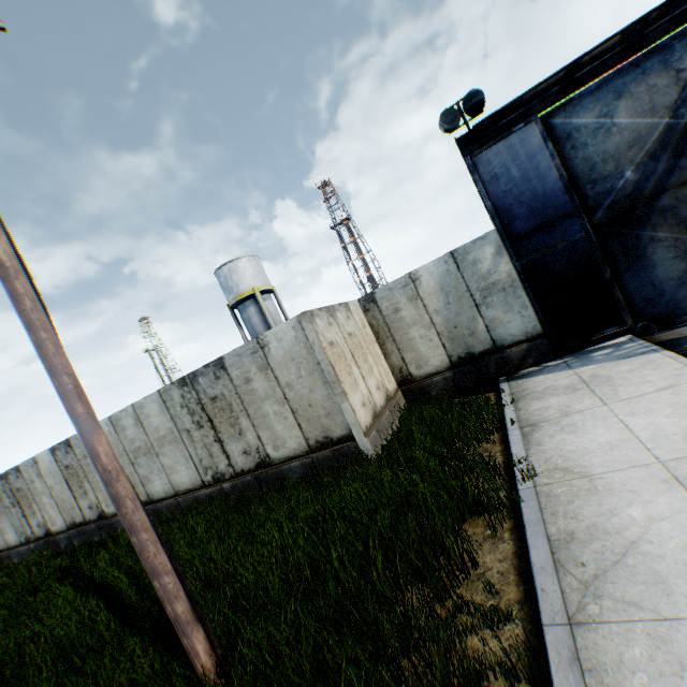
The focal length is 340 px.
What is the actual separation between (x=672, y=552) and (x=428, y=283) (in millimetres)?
7390

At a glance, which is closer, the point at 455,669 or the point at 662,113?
the point at 455,669

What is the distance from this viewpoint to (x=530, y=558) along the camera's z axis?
3426 millimetres

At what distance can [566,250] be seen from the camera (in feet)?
26.7

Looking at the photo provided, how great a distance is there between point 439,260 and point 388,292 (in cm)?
165

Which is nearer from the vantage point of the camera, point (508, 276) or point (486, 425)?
point (486, 425)

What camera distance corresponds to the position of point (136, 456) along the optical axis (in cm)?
1022

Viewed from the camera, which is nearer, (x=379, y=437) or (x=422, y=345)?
(x=379, y=437)

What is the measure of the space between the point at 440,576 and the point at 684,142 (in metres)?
9.62

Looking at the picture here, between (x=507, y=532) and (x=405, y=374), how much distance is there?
243 inches

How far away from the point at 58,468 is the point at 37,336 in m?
11.6

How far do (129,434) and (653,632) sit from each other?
11.5 meters

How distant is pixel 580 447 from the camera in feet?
15.7

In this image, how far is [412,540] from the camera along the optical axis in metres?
4.20

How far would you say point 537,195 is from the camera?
321 inches

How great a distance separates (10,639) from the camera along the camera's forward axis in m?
6.16

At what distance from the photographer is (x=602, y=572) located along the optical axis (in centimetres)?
297

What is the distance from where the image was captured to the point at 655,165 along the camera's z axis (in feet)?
24.1

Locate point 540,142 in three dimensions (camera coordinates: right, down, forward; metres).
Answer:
(4.55, -4.65, 7.93)

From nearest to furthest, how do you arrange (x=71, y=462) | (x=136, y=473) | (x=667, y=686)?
(x=667, y=686)
(x=136, y=473)
(x=71, y=462)

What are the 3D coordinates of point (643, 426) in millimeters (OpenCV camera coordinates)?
(4009, 1112, 4590)

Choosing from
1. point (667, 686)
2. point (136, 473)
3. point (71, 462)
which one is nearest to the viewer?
point (667, 686)

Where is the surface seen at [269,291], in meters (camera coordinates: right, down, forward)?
(-6.49, -4.59, 30.30)
